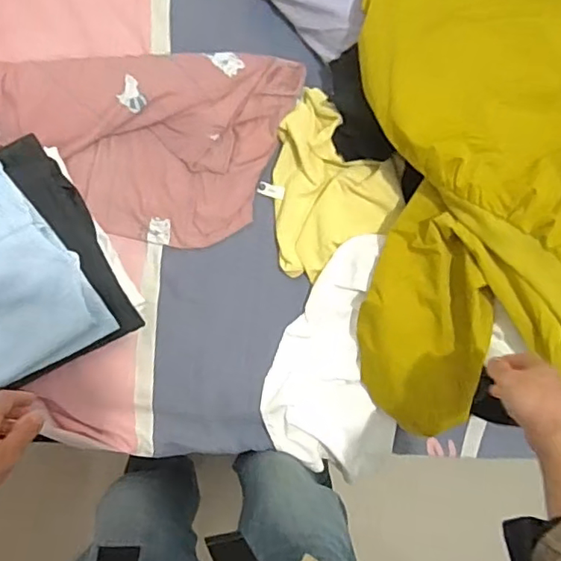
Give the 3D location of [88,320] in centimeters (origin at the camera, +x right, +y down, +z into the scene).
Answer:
(-23.3, 5.1, 68.1)

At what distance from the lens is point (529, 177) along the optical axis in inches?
23.98

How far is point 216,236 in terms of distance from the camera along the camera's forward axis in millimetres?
770

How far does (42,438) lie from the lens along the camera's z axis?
2.428 feet

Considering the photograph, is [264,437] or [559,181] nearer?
[559,181]

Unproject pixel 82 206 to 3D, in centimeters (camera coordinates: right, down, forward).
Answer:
(-23.7, -8.6, 68.4)

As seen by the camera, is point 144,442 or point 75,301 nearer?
point 75,301

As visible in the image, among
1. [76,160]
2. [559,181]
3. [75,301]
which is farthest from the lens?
[76,160]

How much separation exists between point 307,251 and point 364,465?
0.338 m

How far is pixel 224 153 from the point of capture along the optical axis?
2.489 feet

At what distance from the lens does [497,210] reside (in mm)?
619

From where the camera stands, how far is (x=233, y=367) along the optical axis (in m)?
0.778

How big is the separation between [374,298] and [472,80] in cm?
26.4

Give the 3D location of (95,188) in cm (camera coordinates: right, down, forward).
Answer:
(-24.5, -11.8, 75.7)

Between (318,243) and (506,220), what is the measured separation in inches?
9.46

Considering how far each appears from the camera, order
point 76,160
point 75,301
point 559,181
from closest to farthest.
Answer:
point 559,181 → point 75,301 → point 76,160

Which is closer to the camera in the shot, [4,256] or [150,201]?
[4,256]

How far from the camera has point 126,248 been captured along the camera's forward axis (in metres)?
0.761

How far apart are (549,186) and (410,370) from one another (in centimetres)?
26.0

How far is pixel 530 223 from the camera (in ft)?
1.989

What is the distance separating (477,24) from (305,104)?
8.70 inches

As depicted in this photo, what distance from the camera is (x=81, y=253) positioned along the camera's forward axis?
0.682 meters

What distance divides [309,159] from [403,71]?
0.166m
